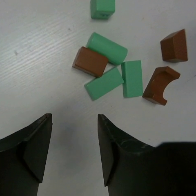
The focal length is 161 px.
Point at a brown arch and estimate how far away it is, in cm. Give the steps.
Pixel: (160, 84)
Endpoints: (152, 102), (170, 68)
Size in pixels = sqrt((170 - 152)**2 + (102 - 68)**2) = 38 px
True size ~ 6.2 cm
Depth = focal length * true size / size in pixels = 161 * 6.2 / 38 = 26.3 cm
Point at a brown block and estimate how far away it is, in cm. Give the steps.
Pixel: (90, 61)
Endpoints: (75, 55), (105, 68)
Size in pixels = sqrt((105 - 75)**2 + (68 - 55)**2) = 33 px
True size ~ 4.7 cm
Depth = focal length * true size / size in pixels = 161 * 4.7 / 33 = 22.9 cm
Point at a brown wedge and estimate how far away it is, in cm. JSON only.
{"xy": [174, 45], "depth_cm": 25.6}
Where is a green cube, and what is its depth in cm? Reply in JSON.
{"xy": [102, 8], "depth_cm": 22.8}
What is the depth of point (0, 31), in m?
0.232
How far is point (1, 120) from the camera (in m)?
0.247
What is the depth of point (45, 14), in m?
0.242
